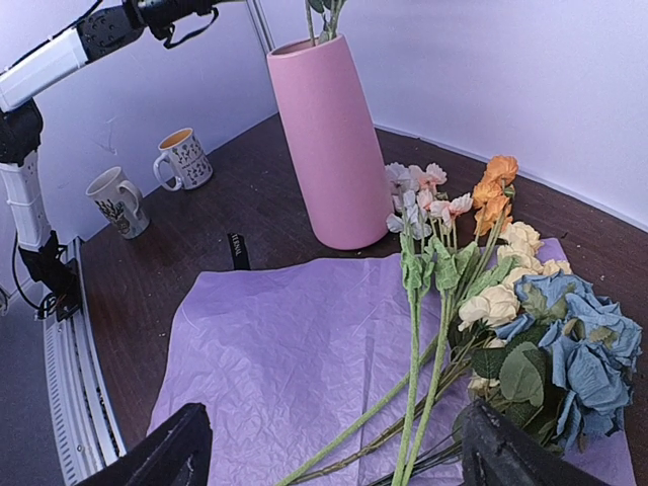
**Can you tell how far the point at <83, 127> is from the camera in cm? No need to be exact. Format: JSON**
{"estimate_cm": 66}

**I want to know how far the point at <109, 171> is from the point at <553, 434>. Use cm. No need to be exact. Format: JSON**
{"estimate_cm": 81}

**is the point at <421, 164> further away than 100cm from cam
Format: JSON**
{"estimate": false}

